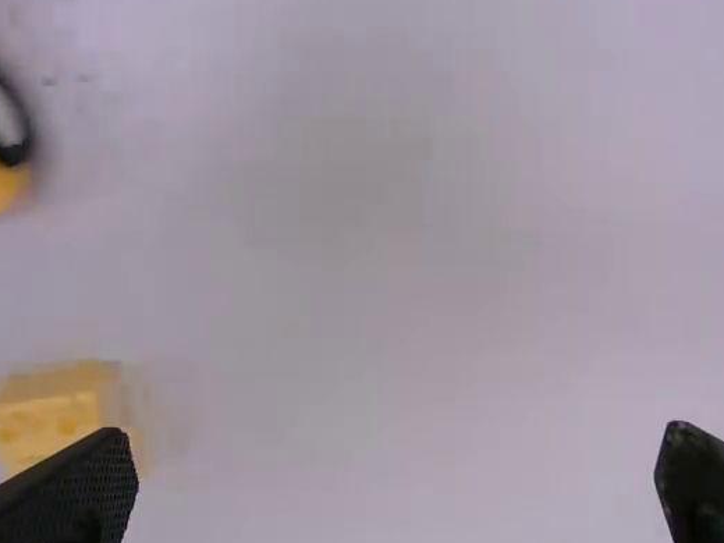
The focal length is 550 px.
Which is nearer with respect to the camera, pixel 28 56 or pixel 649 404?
pixel 28 56

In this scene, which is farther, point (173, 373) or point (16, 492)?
point (173, 373)

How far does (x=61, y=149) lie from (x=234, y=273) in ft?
0.207

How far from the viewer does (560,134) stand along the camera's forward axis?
18.7 centimetres

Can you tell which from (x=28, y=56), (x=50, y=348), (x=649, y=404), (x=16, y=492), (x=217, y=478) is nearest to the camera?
(x=16, y=492)

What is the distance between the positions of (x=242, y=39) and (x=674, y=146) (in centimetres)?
15.8

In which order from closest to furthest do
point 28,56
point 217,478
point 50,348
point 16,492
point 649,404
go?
1. point 16,492
2. point 28,56
3. point 50,348
4. point 217,478
5. point 649,404

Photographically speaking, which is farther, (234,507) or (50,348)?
(234,507)

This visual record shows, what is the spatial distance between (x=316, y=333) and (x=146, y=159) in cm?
8.1

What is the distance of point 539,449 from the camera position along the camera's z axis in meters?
0.238

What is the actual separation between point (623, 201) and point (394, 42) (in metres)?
0.104

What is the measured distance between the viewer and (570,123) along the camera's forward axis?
186 mm

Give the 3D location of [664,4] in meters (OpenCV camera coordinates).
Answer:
(0.103, -0.091, 0.176)

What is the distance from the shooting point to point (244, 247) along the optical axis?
0.605ft

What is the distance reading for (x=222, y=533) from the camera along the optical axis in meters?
0.226

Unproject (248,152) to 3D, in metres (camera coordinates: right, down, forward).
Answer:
(-0.036, -0.038, 0.173)

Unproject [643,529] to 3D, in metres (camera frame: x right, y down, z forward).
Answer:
(0.142, 0.130, 0.269)

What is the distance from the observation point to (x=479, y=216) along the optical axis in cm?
19.4

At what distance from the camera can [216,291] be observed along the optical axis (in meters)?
0.188

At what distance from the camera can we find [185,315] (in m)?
0.190

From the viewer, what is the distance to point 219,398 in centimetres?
20.3

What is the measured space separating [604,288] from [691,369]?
0.066m

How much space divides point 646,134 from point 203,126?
154 mm
